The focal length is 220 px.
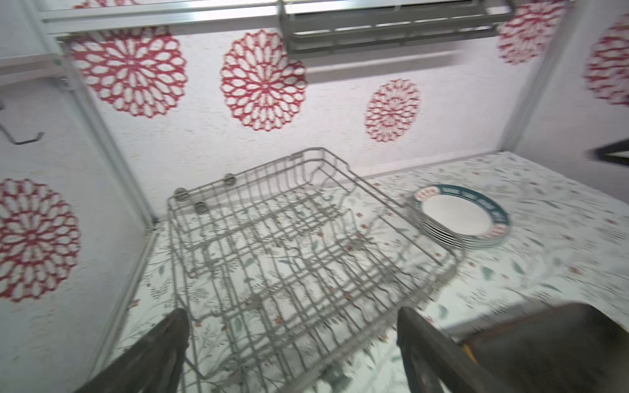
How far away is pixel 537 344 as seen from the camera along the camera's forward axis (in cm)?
27.3

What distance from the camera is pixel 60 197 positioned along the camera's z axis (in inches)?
15.50

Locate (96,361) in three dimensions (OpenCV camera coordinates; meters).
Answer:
(-0.349, 0.274, 0.386)

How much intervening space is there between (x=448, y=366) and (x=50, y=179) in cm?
57.2

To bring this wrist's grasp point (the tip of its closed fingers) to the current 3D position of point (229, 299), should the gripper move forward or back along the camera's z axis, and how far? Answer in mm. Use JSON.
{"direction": "forward", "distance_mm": 311}

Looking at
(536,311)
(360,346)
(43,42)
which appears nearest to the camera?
(360,346)

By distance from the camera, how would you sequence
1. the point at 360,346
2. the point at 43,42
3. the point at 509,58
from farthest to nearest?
the point at 509,58 → the point at 43,42 → the point at 360,346

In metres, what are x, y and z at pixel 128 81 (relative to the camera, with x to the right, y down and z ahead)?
(-0.357, -0.227, 0.470)

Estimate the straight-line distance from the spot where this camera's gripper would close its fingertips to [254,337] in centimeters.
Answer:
31.1

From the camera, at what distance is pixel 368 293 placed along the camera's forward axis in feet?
1.286

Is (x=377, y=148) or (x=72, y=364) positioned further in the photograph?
(x=377, y=148)

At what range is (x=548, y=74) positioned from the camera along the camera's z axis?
649mm

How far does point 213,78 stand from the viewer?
50.3 cm

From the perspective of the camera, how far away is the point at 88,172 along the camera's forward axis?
1.536 feet

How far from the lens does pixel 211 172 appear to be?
2.033 feet

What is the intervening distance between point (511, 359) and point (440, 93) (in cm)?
62.2

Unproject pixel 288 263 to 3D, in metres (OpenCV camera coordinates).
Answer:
(-0.017, 0.133, 0.457)

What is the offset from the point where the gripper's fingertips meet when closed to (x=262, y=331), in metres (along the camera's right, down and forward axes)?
(-0.054, 0.156, 0.263)

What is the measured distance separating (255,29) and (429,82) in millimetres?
489

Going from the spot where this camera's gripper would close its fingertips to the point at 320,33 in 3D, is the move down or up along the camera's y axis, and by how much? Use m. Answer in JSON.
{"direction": "up", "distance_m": 0.323}

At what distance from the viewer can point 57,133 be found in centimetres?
40.9

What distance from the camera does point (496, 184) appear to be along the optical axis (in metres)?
0.606

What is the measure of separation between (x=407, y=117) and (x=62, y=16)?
2.608 feet

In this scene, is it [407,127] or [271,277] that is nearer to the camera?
[271,277]

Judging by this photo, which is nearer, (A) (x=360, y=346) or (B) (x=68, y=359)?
(A) (x=360, y=346)

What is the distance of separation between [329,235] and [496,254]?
1.090 feet

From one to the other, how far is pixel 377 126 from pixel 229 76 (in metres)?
0.430
